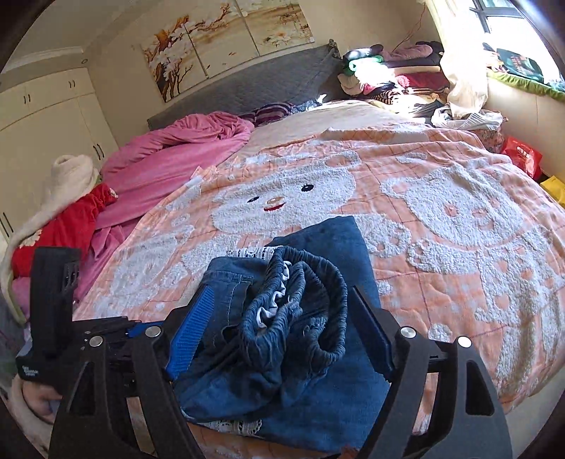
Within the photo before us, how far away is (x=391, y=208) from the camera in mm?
275

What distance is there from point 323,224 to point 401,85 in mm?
1680

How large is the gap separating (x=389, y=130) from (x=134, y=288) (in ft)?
2.33

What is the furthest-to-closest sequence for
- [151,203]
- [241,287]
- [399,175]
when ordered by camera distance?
[151,203]
[399,175]
[241,287]

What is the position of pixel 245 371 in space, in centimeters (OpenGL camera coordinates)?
(-2.4, -9.5, -12.5)

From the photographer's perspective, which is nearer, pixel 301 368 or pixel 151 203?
pixel 301 368

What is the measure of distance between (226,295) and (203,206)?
15.32 inches

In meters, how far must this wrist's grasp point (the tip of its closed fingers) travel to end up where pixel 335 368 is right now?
0.08

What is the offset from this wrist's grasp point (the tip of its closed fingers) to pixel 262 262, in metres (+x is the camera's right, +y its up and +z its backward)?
(-0.018, 0.007, -0.082)

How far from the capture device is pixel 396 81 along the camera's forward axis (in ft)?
3.81

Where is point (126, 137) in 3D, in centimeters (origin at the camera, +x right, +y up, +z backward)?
(-198.7, 122.8, -208.6)

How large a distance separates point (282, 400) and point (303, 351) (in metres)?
0.04

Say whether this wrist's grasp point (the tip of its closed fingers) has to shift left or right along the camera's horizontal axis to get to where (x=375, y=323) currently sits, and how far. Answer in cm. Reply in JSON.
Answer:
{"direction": "right", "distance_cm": 3.8}

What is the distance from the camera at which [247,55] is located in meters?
1.65

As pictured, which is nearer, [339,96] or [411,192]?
[411,192]

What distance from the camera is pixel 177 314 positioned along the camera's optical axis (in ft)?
0.28

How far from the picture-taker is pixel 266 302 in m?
0.14

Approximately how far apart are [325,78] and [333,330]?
2.16 m

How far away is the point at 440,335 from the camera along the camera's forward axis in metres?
0.13

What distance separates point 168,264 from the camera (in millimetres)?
369

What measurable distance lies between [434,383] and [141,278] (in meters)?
0.49

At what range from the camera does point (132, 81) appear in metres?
1.69

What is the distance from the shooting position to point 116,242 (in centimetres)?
54.6

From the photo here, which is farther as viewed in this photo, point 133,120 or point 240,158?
point 133,120

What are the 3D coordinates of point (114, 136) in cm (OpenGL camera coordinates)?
(-223.7, 129.3, -206.9)

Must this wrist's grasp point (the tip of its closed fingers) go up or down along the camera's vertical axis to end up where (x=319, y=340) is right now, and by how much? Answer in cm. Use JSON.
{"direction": "down", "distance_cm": 3.3}

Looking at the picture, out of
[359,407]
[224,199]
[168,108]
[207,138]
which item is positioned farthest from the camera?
[168,108]
